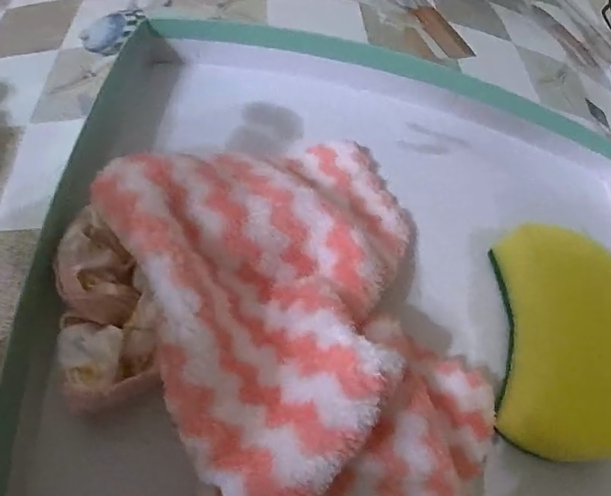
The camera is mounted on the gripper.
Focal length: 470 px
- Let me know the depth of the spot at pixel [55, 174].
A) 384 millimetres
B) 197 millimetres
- B
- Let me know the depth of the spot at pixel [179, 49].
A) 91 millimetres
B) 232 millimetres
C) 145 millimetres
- B
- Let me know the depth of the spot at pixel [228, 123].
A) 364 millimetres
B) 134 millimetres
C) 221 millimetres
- C
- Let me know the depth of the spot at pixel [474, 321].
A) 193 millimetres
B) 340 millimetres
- A
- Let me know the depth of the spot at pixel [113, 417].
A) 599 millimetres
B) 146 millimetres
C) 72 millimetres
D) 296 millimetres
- B
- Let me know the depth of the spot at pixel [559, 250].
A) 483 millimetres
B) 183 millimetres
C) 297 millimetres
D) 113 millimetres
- B
